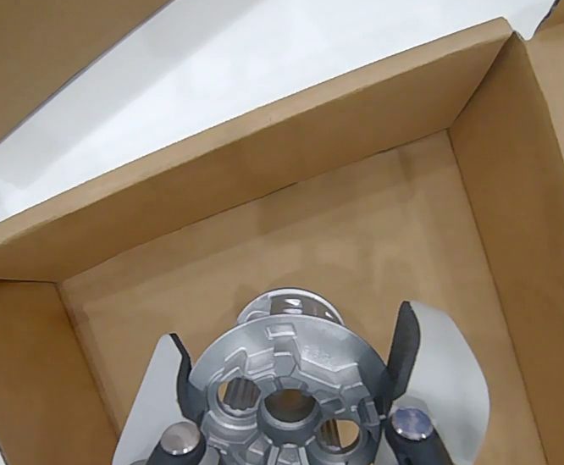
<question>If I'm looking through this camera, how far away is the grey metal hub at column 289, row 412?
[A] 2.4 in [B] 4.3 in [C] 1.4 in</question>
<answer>[B] 4.3 in</answer>
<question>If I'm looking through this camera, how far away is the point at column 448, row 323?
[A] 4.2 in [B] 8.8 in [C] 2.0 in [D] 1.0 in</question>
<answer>[A] 4.2 in</answer>
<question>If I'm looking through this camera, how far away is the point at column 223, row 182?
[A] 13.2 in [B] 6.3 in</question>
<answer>[B] 6.3 in</answer>
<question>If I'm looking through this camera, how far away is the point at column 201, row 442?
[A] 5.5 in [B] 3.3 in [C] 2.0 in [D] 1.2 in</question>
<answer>[B] 3.3 in</answer>
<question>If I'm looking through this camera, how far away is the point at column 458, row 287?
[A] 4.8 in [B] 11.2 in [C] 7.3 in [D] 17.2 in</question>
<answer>[C] 7.3 in</answer>
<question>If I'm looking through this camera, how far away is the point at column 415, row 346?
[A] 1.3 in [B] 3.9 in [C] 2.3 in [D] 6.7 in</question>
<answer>[B] 3.9 in</answer>
